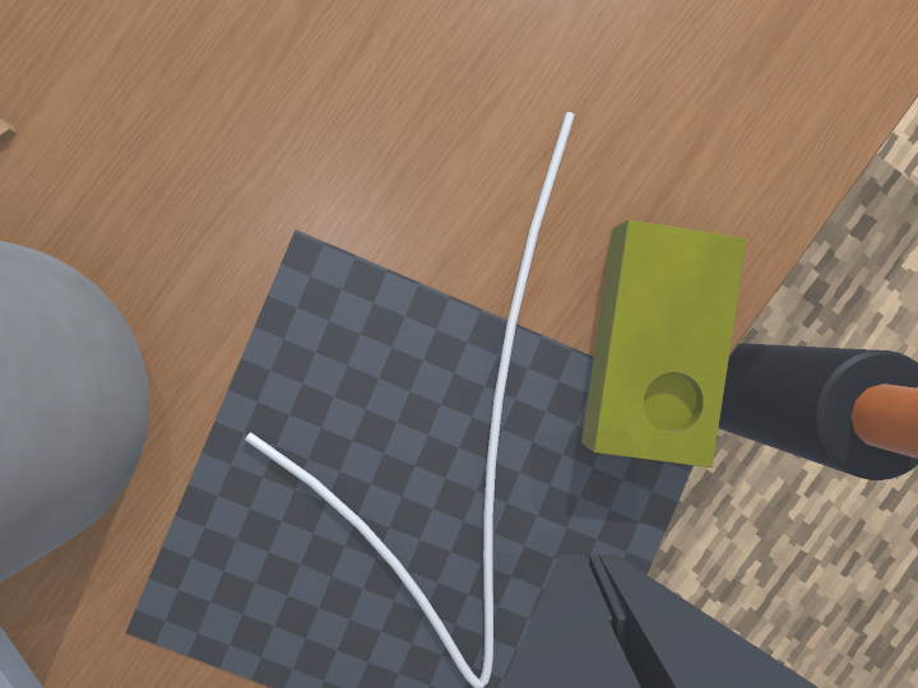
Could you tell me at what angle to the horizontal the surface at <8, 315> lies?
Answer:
89°
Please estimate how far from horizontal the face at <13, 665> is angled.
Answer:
90°
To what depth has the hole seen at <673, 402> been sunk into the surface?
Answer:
0.010m
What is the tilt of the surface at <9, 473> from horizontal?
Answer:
90°
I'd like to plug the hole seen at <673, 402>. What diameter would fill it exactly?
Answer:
0.040m
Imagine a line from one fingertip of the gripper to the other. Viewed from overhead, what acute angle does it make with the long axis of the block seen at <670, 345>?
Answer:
81°
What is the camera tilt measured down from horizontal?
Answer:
87°
